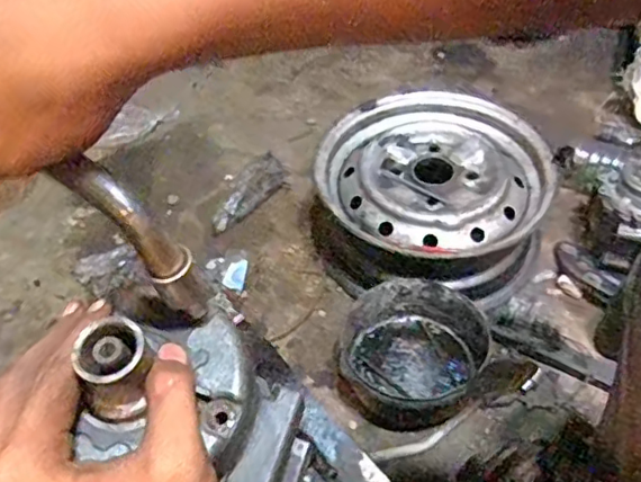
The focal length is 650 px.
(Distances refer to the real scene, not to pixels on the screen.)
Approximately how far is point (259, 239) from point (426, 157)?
296 millimetres

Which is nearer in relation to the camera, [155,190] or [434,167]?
[434,167]

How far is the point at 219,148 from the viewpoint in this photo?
1164 millimetres

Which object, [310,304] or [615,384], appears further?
[310,304]

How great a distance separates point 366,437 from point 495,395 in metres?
0.183

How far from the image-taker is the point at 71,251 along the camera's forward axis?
104.5 cm

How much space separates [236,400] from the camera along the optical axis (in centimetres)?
28.8

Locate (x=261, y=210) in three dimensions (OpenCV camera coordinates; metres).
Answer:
(-0.099, -0.052, 1.089)

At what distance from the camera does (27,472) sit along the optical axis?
0.778 ft

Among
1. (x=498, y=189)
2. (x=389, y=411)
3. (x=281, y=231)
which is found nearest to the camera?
(x=389, y=411)

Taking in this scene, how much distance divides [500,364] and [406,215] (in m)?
0.241

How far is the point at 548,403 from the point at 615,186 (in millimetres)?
319

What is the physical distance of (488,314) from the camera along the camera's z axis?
896 millimetres

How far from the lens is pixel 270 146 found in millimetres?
1199

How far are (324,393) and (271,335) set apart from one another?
0.122 m

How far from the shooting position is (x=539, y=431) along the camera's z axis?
830 mm

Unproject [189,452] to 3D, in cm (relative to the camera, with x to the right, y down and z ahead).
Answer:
(-5.1, 8.2, 25.0)

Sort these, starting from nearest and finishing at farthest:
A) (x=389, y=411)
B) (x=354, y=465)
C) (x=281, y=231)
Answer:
(x=354, y=465), (x=389, y=411), (x=281, y=231)

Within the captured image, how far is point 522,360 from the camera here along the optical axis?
2.910 ft

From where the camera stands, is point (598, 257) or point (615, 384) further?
point (598, 257)

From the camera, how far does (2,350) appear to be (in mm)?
915

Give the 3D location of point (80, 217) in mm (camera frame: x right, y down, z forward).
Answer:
(-405, -39, 1091)

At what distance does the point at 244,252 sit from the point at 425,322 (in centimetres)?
30.7
